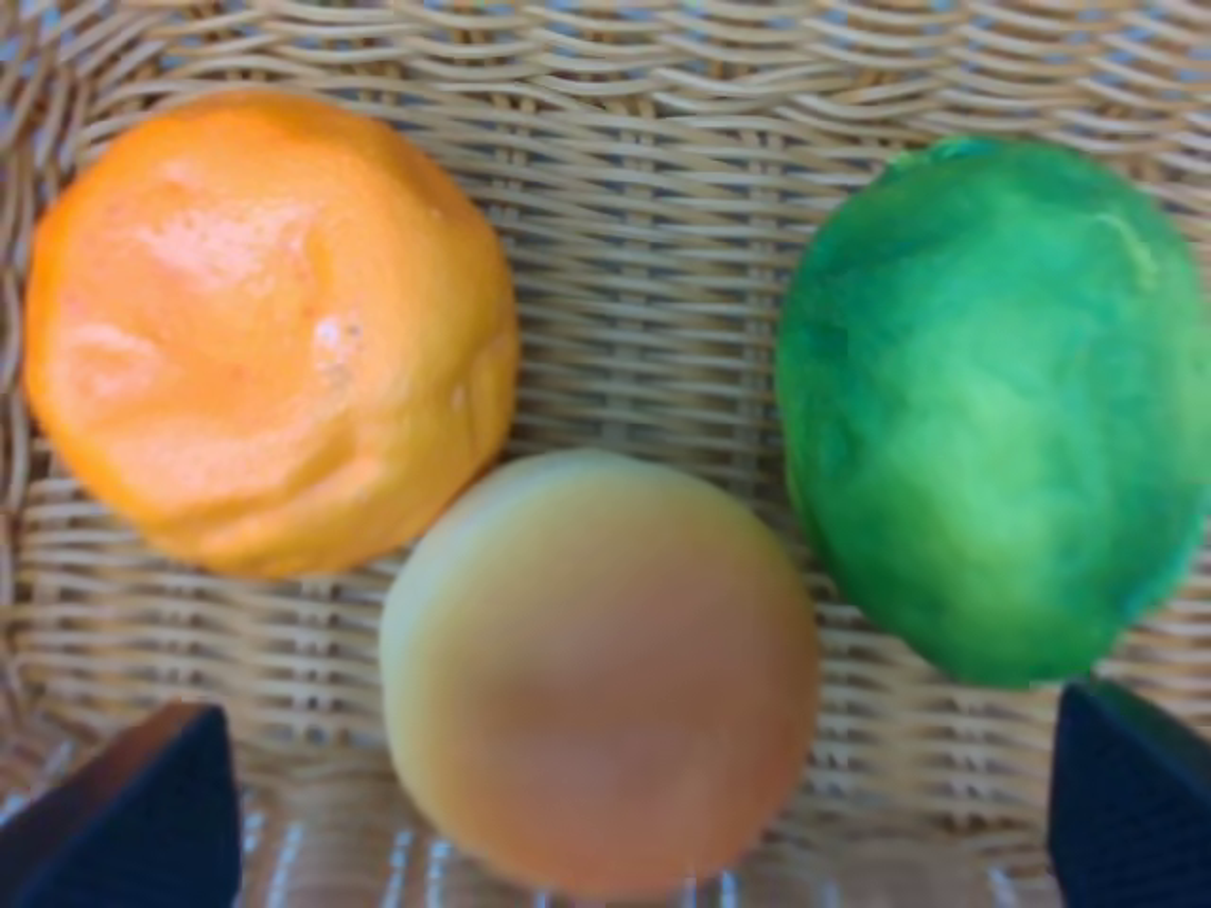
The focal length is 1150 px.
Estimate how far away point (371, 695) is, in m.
0.22
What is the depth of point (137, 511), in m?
0.16
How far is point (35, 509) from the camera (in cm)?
20.7
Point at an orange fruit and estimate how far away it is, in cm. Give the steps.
Pixel: (271, 320)
Edges: (95, 164), (447, 504)
Size in pixels = √((447 - 95)² + (504 - 164)²) = 489 px
Physical size ≈ 6.7 cm
Depth = focal length · physical size / size in pixels = 1150 · 6.7 / 489 = 15.8 cm
